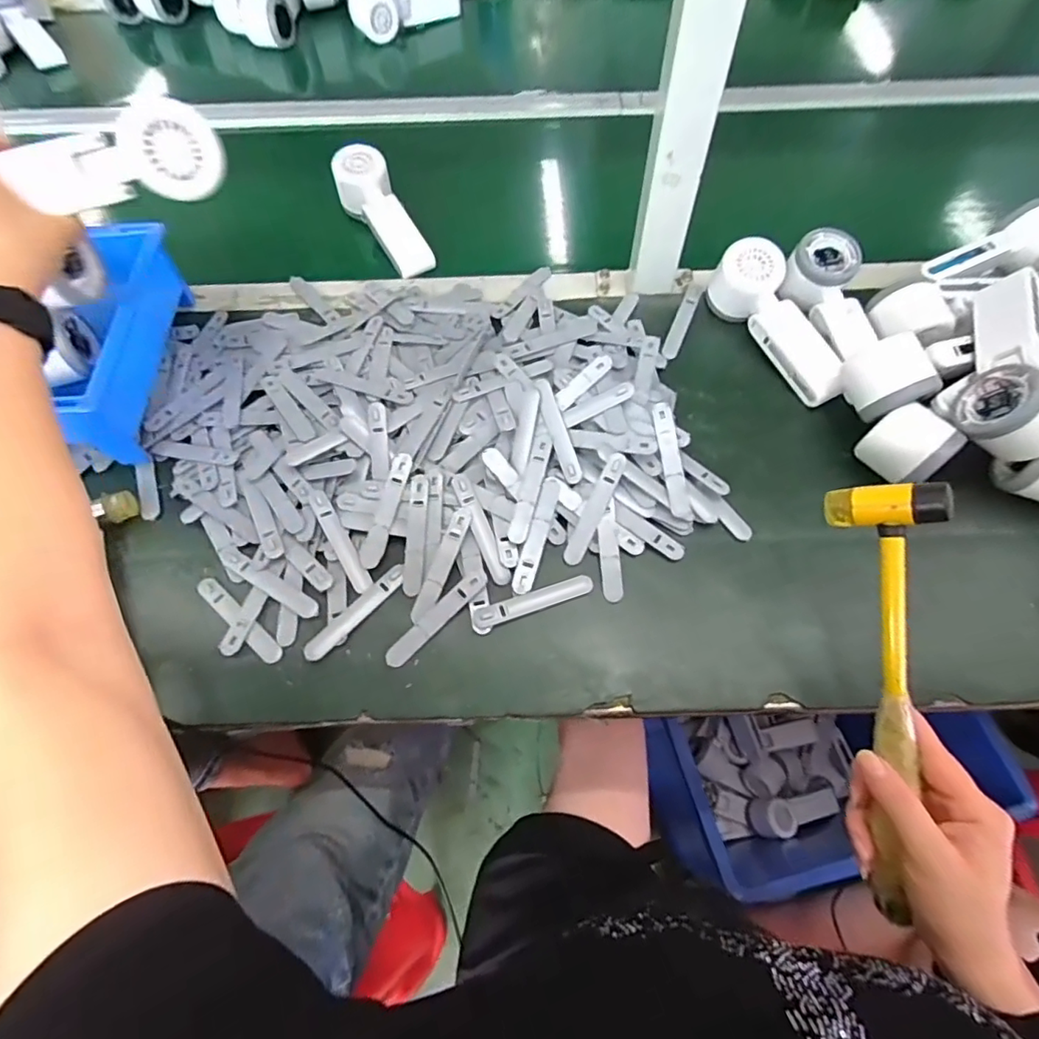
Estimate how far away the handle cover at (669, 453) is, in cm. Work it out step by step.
Opposite edges: (660, 401), (682, 518)
True size ≈ 9.6 cm
Size in pixels = √((682 - 660)² + (518 - 401)²) = 119 px
Focal length ≈ 540 px
Distance from the camera = focal length × true size / size in pixels = 540 × 9.6 / 119 = 43.6 cm
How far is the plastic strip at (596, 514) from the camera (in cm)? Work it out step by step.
Opposite edges: (620, 454), (566, 564)
True size ≈ 9.4 cm
Size in pixels = √((620 - 566)² + (564 - 454)²) = 123 px
Distance from the camera = focal length × true size / size in pixels = 540 × 9.4 / 123 = 41.3 cm
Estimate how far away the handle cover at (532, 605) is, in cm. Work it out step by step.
Opposite edges: (470, 620), (593, 586)
True size ≈ 9.6 cm
Size in pixels = √((593 - 470)² + (620 - 586)²) = 128 px
Distance from the camera = focal length × true size / size in pixels = 540 × 9.6 / 128 = 40.5 cm
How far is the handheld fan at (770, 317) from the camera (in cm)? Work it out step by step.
Opposite edges: (718, 265), (840, 390)
True size ≈ 16.0 cm
Size in pixels = √((840 - 718)² + (390 - 265)²) = 175 px
Distance from the camera = focal length × true size / size in pixels = 540 × 16.0 / 175 = 49.4 cm
